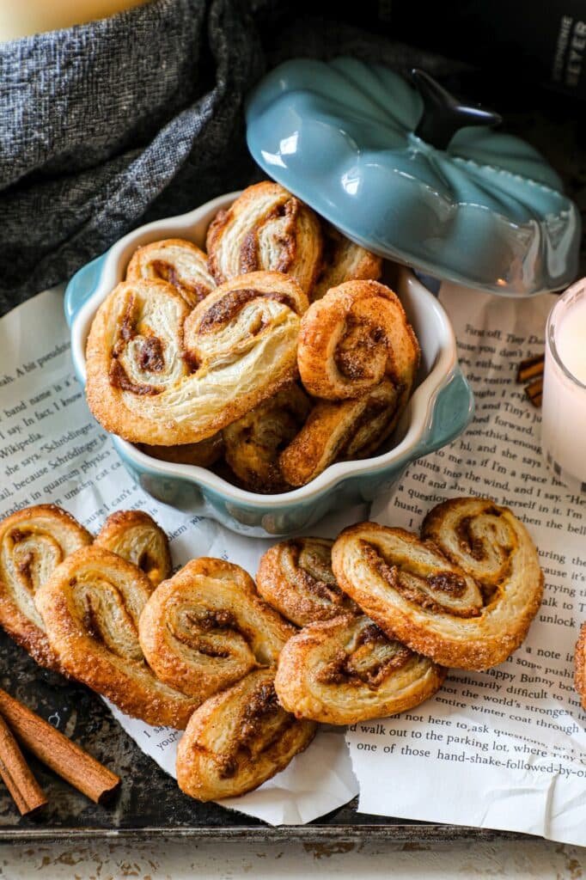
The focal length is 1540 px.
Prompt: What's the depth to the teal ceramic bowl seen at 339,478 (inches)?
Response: 16.6 in

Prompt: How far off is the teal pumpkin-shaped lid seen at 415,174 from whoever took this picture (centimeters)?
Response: 44.8 cm

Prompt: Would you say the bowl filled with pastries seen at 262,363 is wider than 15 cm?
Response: no

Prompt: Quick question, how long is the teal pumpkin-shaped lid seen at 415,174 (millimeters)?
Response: 109 mm

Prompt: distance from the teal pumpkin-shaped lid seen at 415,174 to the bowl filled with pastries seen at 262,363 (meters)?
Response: 0.080 m

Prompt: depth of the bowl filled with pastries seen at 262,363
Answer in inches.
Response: 16.3 in

